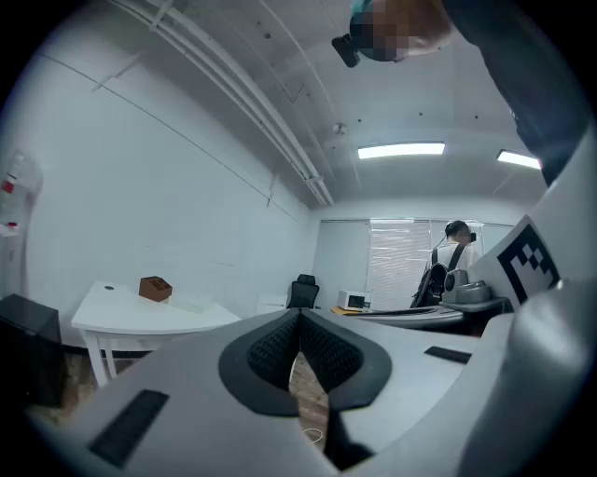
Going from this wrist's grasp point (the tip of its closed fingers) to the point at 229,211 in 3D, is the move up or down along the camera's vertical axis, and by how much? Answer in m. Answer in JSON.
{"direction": "up", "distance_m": 0.380}

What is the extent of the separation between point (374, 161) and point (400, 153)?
1288 millimetres

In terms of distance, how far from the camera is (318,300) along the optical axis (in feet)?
8.512

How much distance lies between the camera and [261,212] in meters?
1.999

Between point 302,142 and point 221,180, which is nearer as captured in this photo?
point 221,180

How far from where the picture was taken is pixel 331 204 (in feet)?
10.162

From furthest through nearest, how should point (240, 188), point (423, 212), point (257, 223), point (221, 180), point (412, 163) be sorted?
1. point (412, 163)
2. point (423, 212)
3. point (257, 223)
4. point (240, 188)
5. point (221, 180)

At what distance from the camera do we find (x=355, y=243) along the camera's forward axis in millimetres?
2658

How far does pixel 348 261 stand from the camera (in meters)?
2.620

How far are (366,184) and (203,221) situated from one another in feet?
10.389

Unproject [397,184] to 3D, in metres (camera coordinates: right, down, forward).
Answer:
(2.142, -1.186, 2.575)

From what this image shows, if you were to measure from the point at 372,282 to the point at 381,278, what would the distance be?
18.7cm

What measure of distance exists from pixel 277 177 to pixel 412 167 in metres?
3.030

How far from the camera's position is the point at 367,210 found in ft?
8.976

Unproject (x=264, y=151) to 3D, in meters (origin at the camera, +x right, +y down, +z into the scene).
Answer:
(-0.543, -1.405, 1.996)

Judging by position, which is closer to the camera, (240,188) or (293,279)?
(240,188)

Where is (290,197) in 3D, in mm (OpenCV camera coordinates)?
(-156, -805, 2652)

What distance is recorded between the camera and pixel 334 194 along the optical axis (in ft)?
10.481

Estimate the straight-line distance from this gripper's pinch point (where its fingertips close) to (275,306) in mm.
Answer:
1581

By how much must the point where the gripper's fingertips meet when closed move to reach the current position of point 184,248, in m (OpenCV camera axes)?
(-1.089, 0.029, 1.011)

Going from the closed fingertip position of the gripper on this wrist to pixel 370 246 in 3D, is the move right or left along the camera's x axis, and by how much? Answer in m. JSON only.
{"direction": "right", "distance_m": 1.362}

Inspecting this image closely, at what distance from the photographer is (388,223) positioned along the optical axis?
2481 mm

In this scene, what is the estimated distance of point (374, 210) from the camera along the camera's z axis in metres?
2.666

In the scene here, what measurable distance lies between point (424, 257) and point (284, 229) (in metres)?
2.581

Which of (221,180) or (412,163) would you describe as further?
(412,163)

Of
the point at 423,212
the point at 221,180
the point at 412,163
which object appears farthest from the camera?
the point at 412,163

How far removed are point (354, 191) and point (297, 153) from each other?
1680mm
